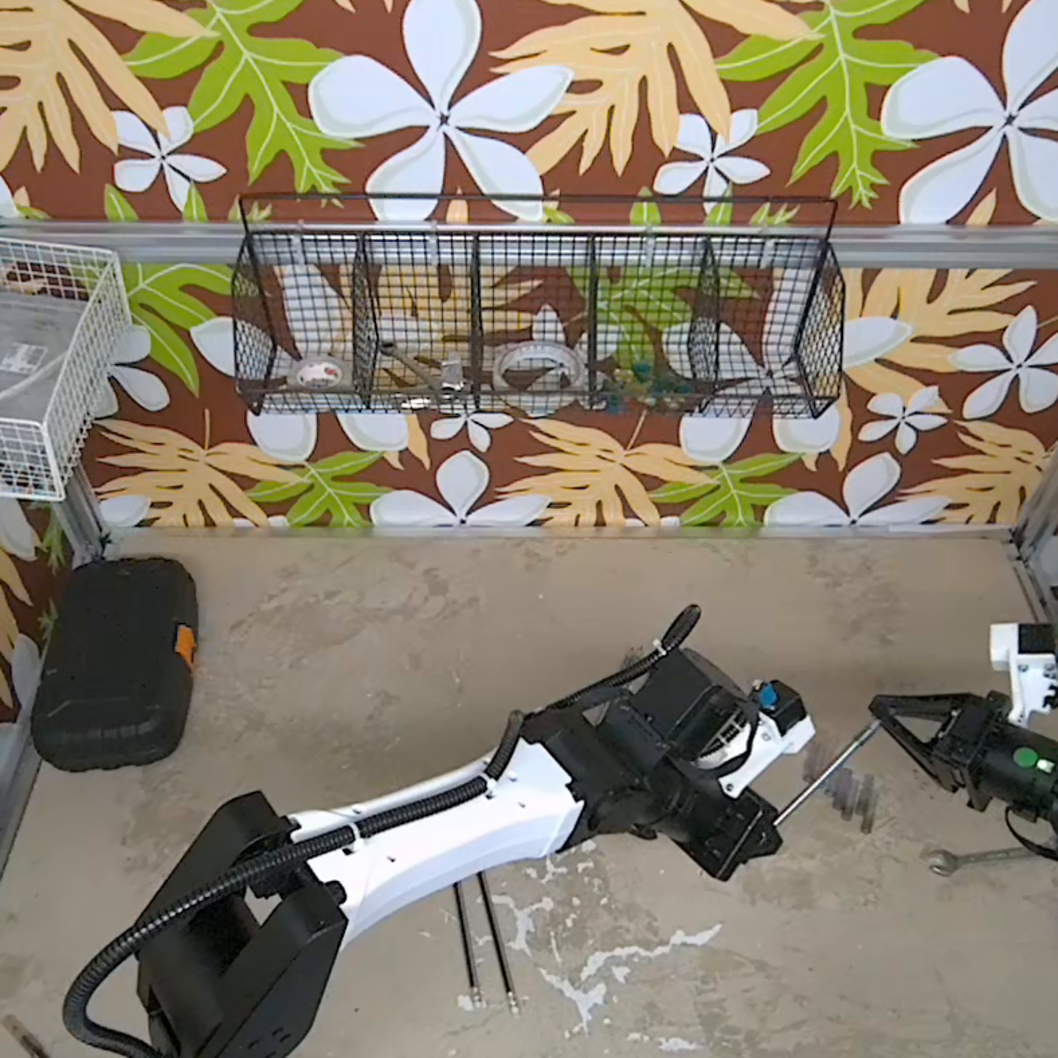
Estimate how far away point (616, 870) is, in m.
0.953
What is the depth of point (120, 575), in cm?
109.9
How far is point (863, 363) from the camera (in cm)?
108.1
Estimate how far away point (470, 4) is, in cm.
80.0
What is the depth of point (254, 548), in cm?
124.3
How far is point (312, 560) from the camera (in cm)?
121.3
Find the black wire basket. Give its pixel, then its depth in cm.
(684, 308), 99.2 cm
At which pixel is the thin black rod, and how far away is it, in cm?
(14, 1023), 86.1 cm
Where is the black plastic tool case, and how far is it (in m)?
(117, 671), 1.016 m
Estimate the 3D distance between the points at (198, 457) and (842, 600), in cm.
79.1
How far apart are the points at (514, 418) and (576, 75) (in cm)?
37.9
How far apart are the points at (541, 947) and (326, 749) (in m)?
0.306
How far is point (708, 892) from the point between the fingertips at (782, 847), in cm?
15.5
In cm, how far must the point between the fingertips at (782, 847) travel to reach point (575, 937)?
21.9
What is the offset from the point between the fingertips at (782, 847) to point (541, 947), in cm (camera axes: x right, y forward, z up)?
-19.3, 10.1, -11.3
